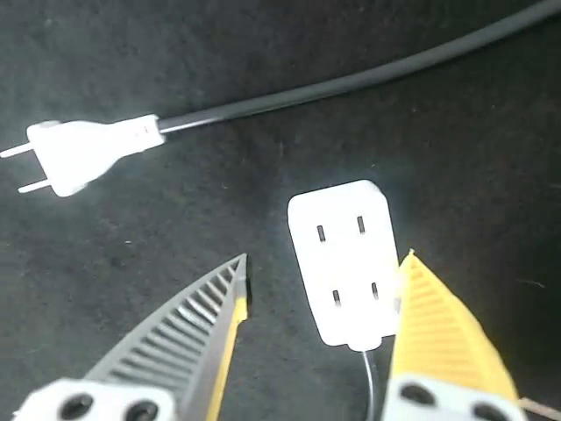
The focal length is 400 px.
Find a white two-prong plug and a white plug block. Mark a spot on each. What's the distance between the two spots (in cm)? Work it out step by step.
White two-prong plug: at (74, 151), depth ≈ 14.2 cm
White plug block: at (339, 224), depth ≈ 13.4 cm
Offset in the image plane ≈ 9.6 cm
Depth offset = 14.2 − 13.4 = 0.8 cm
Total distance = √(offset in the image plane² + depth offset²) = √(9.6² + 0.8²) = 9.6 cm
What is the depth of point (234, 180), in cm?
14.1
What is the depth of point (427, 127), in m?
0.13
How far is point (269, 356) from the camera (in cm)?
16.5
